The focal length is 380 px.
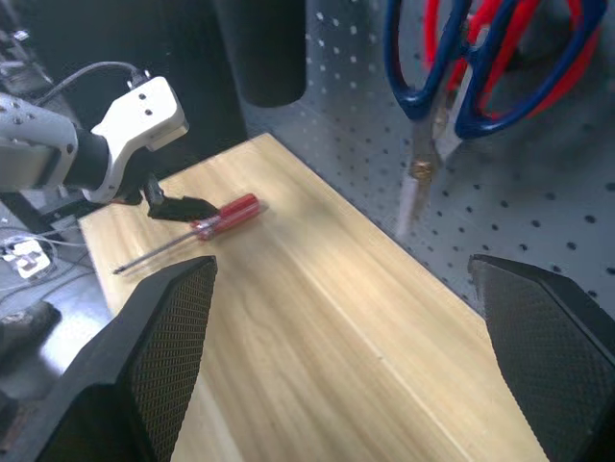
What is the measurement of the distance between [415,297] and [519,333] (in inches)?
11.57

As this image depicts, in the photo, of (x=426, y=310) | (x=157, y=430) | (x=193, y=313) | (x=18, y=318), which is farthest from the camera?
(x=18, y=318)

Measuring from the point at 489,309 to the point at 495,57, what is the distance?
0.119m

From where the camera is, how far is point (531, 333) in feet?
0.253

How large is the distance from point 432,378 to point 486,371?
0.150 ft

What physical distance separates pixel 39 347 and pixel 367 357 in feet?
4.032

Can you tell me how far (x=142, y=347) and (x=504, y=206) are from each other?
0.271 meters

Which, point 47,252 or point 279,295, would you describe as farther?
point 47,252

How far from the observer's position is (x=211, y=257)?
10.3 cm

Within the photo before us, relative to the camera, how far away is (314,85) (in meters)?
0.403

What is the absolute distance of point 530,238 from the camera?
263 mm

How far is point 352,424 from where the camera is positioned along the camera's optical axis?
0.975ft

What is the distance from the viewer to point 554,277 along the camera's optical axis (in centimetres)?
7.7

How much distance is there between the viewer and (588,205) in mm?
219

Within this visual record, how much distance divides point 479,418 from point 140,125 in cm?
34.7

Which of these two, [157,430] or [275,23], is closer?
[157,430]

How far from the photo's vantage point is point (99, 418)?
5.8 centimetres

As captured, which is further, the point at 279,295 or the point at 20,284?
the point at 20,284

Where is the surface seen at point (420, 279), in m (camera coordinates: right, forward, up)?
(0.118, 0.379, -0.049)

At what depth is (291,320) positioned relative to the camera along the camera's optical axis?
361 mm

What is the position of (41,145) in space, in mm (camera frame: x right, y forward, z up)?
(-182, 260, 59)

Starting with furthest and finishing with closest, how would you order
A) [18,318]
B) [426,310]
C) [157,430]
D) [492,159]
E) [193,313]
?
[18,318], [426,310], [492,159], [193,313], [157,430]

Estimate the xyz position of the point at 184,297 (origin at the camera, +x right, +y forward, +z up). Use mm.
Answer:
(-26, 82, -15)
